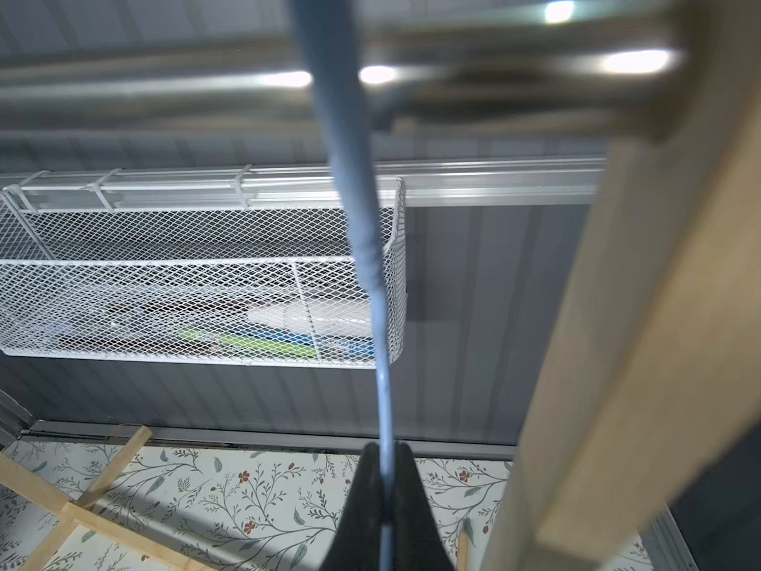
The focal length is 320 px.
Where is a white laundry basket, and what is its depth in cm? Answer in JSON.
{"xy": [263, 300], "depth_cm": 28.5}
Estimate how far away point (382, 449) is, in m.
0.085
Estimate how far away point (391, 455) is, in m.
0.083
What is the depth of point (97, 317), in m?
0.285
